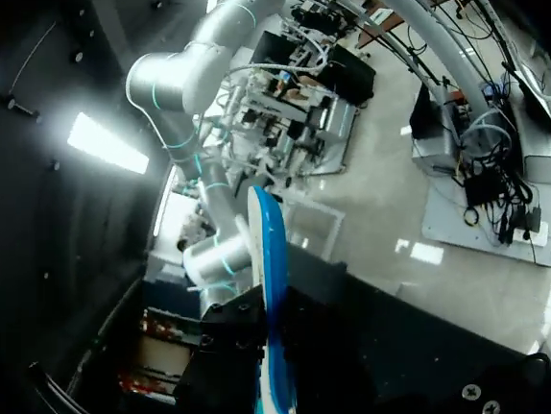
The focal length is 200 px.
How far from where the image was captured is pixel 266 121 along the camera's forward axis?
3.660m

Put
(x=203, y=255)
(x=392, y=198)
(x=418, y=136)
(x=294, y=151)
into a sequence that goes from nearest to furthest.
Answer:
1. (x=203, y=255)
2. (x=418, y=136)
3. (x=392, y=198)
4. (x=294, y=151)

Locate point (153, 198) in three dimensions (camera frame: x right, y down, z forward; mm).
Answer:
(-3157, -250, 4571)

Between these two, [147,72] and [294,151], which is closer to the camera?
[147,72]

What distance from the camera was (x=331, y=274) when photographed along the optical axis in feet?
1.477

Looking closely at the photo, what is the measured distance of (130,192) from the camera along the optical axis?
344.4 cm

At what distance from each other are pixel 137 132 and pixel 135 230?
8.191ft

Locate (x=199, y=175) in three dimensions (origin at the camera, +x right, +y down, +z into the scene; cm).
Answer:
(-20.3, -8.6, 51.3)

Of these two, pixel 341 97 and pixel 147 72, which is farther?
pixel 341 97

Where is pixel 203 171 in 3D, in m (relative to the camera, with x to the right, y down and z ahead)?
(-0.190, -0.095, 0.507)

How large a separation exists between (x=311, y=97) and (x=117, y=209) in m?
3.870

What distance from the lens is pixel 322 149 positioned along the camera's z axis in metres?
2.158

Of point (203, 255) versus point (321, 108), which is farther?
point (321, 108)

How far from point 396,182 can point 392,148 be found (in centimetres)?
30.0

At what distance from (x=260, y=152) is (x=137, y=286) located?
4265 mm

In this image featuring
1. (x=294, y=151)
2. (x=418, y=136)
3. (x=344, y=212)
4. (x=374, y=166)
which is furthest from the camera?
(x=294, y=151)

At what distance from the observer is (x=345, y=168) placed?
5.815ft

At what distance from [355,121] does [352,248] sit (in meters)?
1.257

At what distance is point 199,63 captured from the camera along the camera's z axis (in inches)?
10.03

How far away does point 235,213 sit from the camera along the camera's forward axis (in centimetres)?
43.2

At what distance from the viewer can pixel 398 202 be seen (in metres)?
1.094

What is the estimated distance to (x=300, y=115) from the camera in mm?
1966

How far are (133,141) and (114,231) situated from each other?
1.827 meters
